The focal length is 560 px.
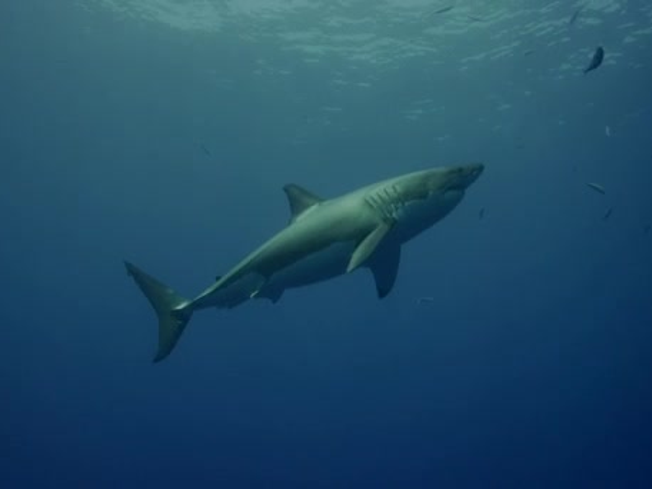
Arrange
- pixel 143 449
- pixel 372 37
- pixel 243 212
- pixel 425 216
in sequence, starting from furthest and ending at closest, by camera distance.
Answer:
pixel 243 212, pixel 143 449, pixel 372 37, pixel 425 216

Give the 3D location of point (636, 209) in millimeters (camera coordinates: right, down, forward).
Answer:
(32260, -3639, 58034)

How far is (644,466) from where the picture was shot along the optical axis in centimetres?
4823

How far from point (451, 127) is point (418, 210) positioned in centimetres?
3640

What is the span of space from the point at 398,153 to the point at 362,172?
244 inches

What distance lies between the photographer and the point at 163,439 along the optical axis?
4939cm

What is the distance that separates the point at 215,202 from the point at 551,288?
157ft

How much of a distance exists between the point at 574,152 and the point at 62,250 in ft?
180

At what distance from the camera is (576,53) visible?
29.8 meters

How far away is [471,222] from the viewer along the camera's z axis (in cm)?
6556

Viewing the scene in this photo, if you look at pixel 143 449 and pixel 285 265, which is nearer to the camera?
pixel 285 265

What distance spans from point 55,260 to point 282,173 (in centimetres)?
3148

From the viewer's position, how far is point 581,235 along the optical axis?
234 ft

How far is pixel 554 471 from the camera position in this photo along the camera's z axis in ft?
149

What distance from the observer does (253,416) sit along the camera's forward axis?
5509 cm

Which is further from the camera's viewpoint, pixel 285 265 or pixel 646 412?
pixel 646 412

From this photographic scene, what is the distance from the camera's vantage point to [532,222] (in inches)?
2628

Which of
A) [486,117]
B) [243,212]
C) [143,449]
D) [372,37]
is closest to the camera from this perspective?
[372,37]

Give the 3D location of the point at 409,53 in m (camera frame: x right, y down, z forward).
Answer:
(4.60, -10.49, 30.84)

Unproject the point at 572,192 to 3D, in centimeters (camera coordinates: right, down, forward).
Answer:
(2565, -543, 5824)

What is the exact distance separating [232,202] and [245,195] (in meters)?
2.85

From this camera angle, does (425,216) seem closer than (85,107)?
Yes

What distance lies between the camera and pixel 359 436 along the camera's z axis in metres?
47.6
